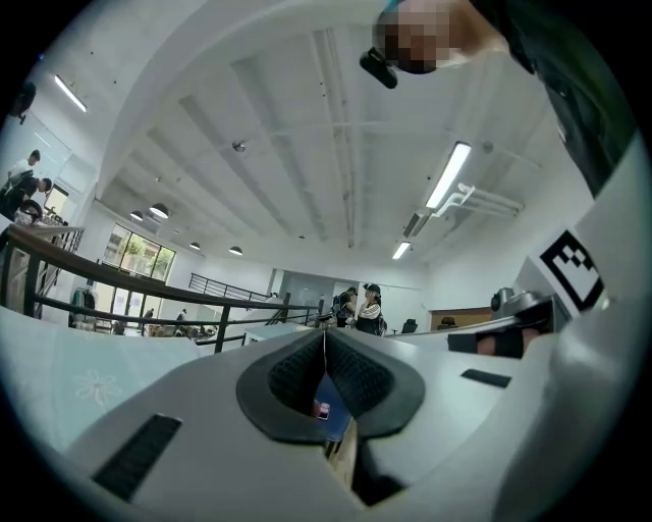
Operator: The spot at <348, 222> to the spot at <307, 267>, how far in m? Roughly is fine. Leave out the unit.
Robot: 2.6
Operator: Which would the camera see as farther away: the spot at <348, 222> or the spot at <301, 153>?
Robot: spot at <348, 222>
Operator: Report the depth value at the spot at <393, 305>. Report lengths in m. Roughly is fine. Leave out the unit.
Robot: 5.0
Operator: Between the spot at <300, 148> and the spot at <301, 153>, what's the distance in m? Roughly is fine. Leave out the unit.
Robot: 0.1
